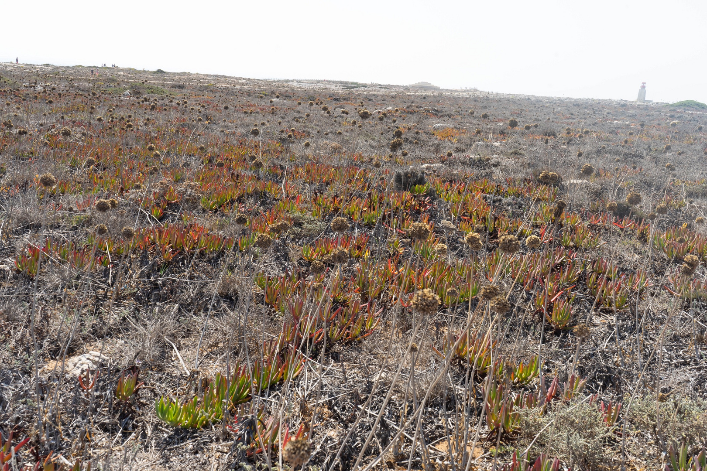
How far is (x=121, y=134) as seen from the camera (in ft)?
32.8

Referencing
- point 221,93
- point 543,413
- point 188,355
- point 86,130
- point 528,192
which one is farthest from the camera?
point 221,93

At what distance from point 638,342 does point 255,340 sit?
3.07 m

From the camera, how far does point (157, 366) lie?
2846 mm

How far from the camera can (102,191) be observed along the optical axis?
6051 mm

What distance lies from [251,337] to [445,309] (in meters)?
2.09

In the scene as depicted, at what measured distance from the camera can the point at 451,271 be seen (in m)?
4.18

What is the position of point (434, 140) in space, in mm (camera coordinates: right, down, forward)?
(3545, -4157, 15922)

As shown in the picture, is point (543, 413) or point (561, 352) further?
point (561, 352)

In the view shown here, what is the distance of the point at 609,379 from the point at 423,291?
2480 mm

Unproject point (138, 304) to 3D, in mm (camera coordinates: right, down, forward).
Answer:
(-2103, 672, 3557)

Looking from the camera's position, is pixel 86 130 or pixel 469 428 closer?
pixel 469 428

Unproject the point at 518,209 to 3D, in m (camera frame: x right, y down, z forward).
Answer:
(3.34, -0.53, 7.38)

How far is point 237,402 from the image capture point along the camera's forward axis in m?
2.52

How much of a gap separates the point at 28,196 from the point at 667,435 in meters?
7.19

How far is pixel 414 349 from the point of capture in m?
1.93

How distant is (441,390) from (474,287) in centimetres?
154

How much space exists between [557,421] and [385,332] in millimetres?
1677

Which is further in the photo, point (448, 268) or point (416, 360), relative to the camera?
point (448, 268)

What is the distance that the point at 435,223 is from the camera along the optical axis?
20.9ft

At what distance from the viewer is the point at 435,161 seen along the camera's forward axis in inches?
468

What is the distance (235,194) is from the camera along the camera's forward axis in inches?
244

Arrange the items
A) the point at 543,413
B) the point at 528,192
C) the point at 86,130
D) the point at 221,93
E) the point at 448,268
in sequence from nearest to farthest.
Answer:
the point at 543,413 < the point at 448,268 < the point at 528,192 < the point at 86,130 < the point at 221,93
